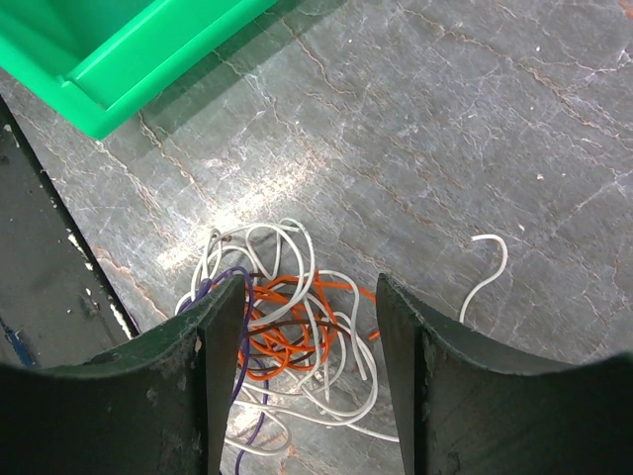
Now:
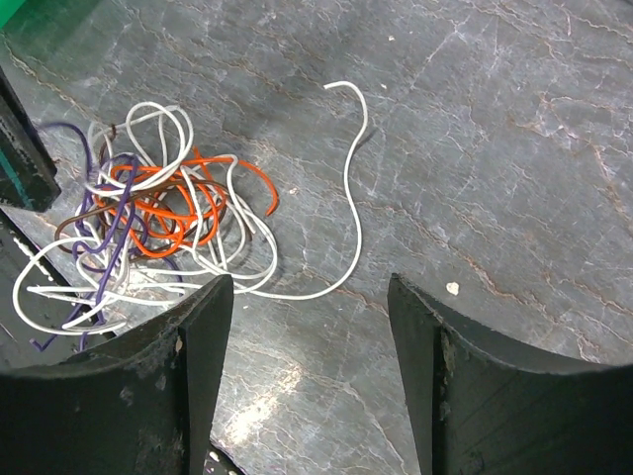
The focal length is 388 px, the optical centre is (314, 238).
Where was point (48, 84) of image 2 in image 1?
[172, 158]
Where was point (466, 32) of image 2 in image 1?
[627, 185]
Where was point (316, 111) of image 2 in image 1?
[442, 240]
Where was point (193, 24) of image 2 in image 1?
[328, 122]
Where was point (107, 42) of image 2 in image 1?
[237, 125]
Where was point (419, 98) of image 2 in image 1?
[559, 248]
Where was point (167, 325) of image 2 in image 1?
on the gripper
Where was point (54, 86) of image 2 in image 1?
[177, 161]
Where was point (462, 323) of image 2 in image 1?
on the gripper
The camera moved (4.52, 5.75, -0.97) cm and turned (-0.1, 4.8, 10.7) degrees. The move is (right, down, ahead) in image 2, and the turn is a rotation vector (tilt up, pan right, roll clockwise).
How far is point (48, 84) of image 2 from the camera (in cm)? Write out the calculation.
In image 1: (172, 158)
Lens distortion: small
Corrected for the turn = (172, 158) rotated by (0.1, -4.8, -10.7) degrees = (121, 186)
Shift in y = 186 - 84 = 102 px
Pixels from centre = 186 - 238 = -52 px
Depth = (focal length * move down - pixels from centre * move ahead) / shift = (388 * 5.75 - (-52) * (-0.97)) / 102 = (2231 - 50.44) / 102 = 2180.56 / 102 = 21.4 cm
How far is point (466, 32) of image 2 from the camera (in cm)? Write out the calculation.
In image 1: (627, 185)
Lens distortion: small
Corrected for the turn = (627, 185) rotated by (0.1, -4.8, -10.7) degrees = (563, 137)
Shift in y = 137 - 32 = 105 px
Pixels from centre = 137 - 238 = -101 px
Depth = (focal length * move down - pixels from centre * move ahead) / shift = (388 * 5.75 - (-101) * (-0.97)) / 105 = (2231 - 97.97) / 105 = 2133.03 / 105 = 20.3 cm
